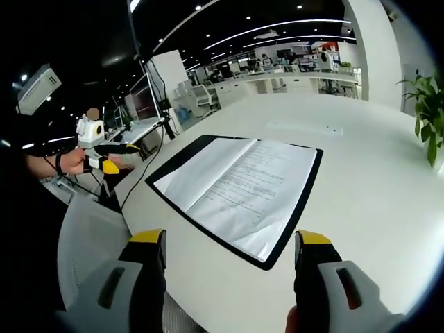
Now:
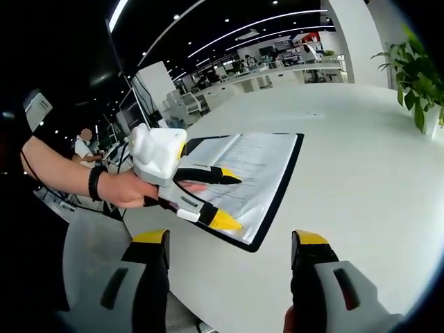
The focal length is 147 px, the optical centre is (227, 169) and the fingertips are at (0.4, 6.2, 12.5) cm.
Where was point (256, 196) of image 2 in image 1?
[273, 212]
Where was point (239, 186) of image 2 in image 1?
[256, 198]
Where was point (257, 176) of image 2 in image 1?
[275, 190]
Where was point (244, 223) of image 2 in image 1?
[260, 239]
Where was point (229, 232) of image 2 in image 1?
[243, 247]
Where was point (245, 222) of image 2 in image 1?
[261, 239]
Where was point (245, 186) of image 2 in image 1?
[262, 199]
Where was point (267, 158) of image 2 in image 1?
[286, 171]
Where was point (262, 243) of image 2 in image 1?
[276, 261]
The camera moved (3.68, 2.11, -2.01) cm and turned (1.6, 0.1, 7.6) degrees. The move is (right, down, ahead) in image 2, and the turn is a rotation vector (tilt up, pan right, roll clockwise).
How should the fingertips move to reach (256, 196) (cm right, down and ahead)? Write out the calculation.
Match in image 1: (273, 212)
Lens distortion: too large to triangulate
Depth by eye ~ 24.9 cm
Right of the camera = (x - centre x) * depth / focal length = (256 - 227) * 24.9 / 147 = 4.9 cm
Down from the camera = (y - centre y) * depth / focal length = (196 - 169) * 24.9 / 147 = 4.6 cm
From the fingertips = (right, down, depth) - fingertips = (4.9, 4.6, 24.9) - (0.4, 6.2, 12.5) = (4.5, -1.6, 12.4) cm
Between the fingers? no
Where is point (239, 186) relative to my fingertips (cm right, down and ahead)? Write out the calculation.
Match in image 1: (256, 198)
Lens distortion: small
Corrected for the turn = (256, 198) rotated by (-1.6, -0.1, -7.6) degrees = (260, 198)
Disparity in x = 260 - 239 = 21 px
Pixels from centre = 260 - 227 = 33 px
Depth = (focal length * move right - pixels from centre * move ahead) / disparity = (147 * 3.68 - 33 * (-2.01)) / 21 = (540.96 - (-66.33)) / 21 = 607.29 / 21 = 28.9 cm
Right of the camera ~ 2.4 cm
Down from the camera ~ 3.5 cm
From the fingertips = (right, down, depth) - fingertips = (2.4, 3.5, 28.9) - (0.4, 6.2, 12.5) = (2.0, -2.7, 16.4) cm
Between the fingers? no
